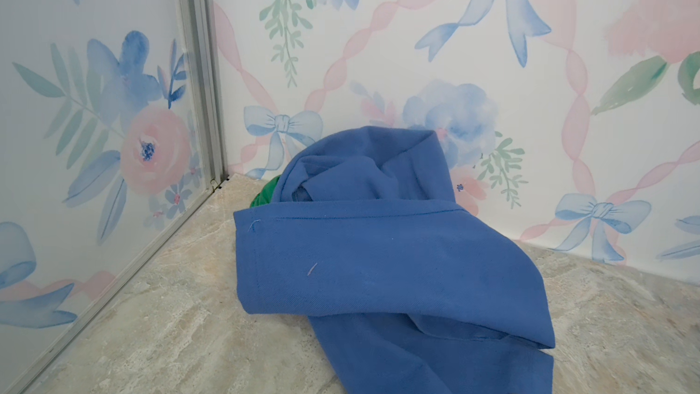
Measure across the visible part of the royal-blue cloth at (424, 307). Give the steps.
Actual size: about 25.4 cm
Edge pixels: (344, 386), (500, 234)
Size in the image = sqrt((500 - 344)^2 + (386 - 234)^2) = 218 px
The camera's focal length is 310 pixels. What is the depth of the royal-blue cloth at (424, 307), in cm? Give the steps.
Distance = focal length * actual size / size in the image = 310 * 25.4 / 218 = 36.1 cm
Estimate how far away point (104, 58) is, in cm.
35.0
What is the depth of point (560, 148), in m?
0.496
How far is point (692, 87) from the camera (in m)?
0.426
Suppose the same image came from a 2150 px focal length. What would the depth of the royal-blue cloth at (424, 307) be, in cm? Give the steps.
Distance = focal length * actual size / size in the image = 2150 * 25.4 / 218 = 250.5 cm
